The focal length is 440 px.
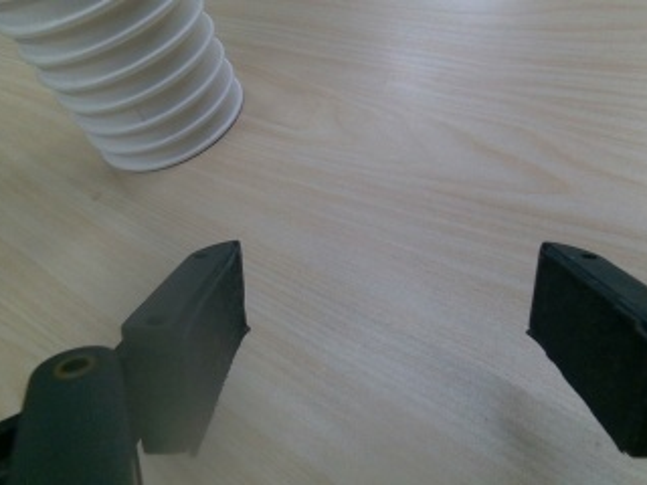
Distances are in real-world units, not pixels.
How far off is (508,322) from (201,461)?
10.7cm

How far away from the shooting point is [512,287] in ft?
0.480

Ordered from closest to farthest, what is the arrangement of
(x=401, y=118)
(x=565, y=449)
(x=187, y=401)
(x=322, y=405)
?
(x=187, y=401) < (x=565, y=449) < (x=322, y=405) < (x=401, y=118)

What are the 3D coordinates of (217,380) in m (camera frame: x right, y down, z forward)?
(-0.020, 0.026, 0.084)

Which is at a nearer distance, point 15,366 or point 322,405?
point 322,405

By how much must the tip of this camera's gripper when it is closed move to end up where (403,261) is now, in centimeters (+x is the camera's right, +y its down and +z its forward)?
(1.5, 0.1, 5.2)

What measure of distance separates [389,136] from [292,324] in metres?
0.102

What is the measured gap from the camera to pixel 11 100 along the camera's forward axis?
329 millimetres

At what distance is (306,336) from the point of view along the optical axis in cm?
15.5

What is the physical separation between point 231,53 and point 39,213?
0.151 meters

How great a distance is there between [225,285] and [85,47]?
15.2 centimetres

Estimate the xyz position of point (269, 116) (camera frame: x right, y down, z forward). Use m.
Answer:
(-0.028, -0.068, 0.239)

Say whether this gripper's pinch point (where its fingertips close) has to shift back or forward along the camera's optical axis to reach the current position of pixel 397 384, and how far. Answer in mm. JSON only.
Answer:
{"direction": "forward", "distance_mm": 25}

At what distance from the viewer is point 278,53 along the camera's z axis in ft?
0.910

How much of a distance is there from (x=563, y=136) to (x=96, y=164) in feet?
0.785

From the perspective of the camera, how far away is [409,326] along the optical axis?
0.484 feet

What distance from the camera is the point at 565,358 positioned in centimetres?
8.5

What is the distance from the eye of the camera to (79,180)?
0.247m

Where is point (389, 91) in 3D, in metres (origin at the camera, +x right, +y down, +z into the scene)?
(0.034, -0.078, 0.227)

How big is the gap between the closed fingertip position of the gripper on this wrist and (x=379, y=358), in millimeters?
45

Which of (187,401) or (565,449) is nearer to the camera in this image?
(187,401)

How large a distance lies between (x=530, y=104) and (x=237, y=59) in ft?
0.601

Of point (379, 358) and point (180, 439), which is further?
point (379, 358)

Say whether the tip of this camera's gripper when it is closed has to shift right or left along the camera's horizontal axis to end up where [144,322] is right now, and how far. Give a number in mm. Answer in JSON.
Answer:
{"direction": "left", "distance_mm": 43}

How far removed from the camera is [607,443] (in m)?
0.113

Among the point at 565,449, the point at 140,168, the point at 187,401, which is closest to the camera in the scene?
the point at 187,401

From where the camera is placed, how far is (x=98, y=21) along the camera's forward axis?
178mm
